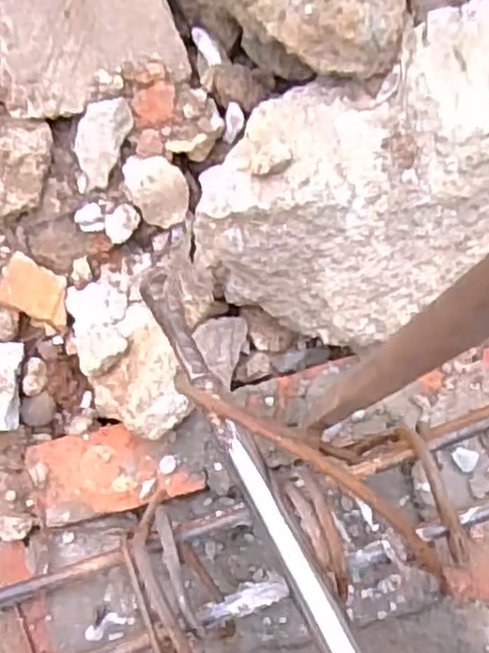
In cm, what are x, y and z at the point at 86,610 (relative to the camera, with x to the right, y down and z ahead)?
(-13.7, 24.6, 61.5)

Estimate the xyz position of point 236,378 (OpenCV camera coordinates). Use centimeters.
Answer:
(-0.8, 4.9, 68.3)

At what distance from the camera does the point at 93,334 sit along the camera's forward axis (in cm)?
61.0

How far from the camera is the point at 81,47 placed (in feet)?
1.946

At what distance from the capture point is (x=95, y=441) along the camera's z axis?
0.653 meters

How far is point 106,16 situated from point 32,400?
0.308m

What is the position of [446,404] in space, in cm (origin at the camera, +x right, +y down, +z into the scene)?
(17.7, 7.0, 64.9)

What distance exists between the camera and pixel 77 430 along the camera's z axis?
0.656 metres

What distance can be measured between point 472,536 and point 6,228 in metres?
0.470

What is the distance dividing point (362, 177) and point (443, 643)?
0.381 metres

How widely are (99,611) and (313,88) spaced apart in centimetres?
45.5

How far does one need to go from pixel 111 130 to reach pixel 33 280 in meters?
0.138

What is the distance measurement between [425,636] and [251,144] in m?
0.418

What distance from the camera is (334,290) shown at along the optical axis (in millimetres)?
602

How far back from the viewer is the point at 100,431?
65.6cm

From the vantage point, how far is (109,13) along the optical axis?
59.3 centimetres

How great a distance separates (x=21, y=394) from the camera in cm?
63.9

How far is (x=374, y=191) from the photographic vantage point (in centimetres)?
56.8
